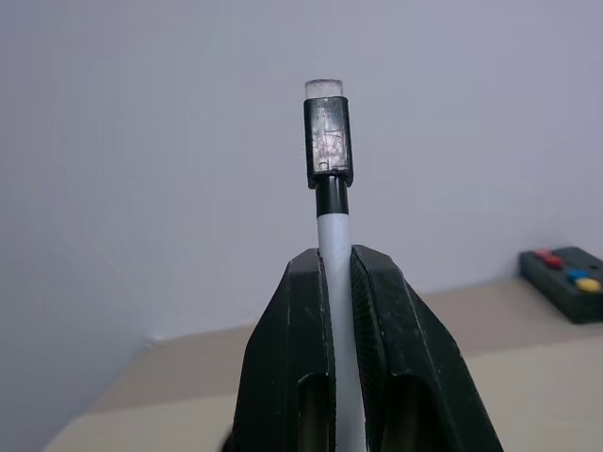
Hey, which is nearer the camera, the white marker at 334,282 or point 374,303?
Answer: Point 374,303
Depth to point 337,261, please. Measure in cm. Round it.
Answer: 9 cm
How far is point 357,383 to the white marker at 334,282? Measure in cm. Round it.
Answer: 2 cm
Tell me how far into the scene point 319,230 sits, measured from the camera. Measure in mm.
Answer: 104 mm
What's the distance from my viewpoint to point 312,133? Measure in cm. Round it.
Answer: 11 cm
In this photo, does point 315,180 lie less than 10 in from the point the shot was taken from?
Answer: Yes
